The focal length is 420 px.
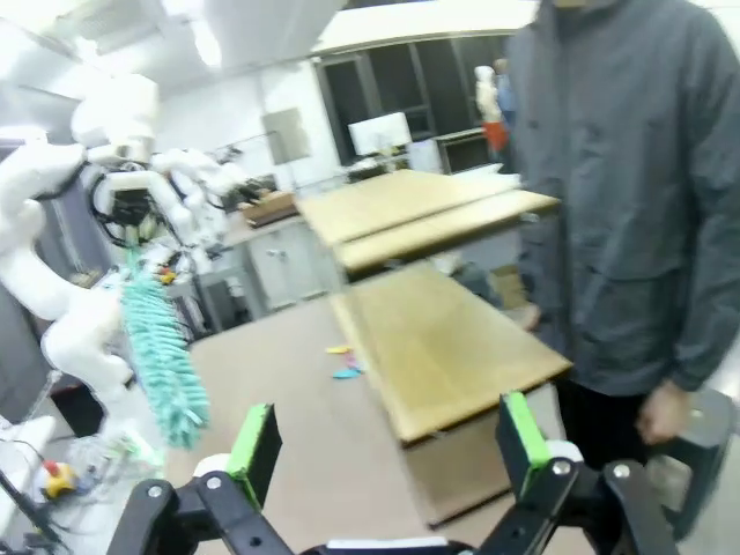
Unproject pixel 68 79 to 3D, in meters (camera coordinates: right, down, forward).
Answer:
(-2.648, -1.898, 2.790)

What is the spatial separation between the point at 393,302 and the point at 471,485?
318mm

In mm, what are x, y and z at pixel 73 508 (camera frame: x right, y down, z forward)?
(-744, 561, 796)

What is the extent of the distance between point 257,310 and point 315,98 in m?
4.505

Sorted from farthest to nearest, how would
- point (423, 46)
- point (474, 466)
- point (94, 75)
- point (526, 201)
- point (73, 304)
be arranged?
point (423, 46)
point (94, 75)
point (73, 304)
point (474, 466)
point (526, 201)

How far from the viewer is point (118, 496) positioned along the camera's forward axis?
0.849 meters

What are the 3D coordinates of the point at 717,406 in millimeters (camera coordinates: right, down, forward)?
(1006, 330, 857)

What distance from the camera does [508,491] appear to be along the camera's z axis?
461 mm

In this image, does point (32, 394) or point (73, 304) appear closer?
point (73, 304)

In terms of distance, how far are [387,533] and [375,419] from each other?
0.239 m

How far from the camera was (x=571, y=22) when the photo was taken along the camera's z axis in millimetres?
452

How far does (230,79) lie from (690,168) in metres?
6.329

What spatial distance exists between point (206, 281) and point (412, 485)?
199.2 centimetres

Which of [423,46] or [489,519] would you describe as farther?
[423,46]

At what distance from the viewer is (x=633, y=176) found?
0.444 meters

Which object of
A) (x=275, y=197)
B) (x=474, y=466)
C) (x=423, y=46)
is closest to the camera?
(x=474, y=466)

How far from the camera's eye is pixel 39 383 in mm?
3316

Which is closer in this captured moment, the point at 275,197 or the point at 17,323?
the point at 275,197

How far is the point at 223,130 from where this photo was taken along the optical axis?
5661mm

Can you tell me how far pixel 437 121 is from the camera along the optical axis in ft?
20.333

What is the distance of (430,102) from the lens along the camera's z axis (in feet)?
19.895

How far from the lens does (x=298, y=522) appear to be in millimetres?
517

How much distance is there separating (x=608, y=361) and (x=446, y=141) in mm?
6299
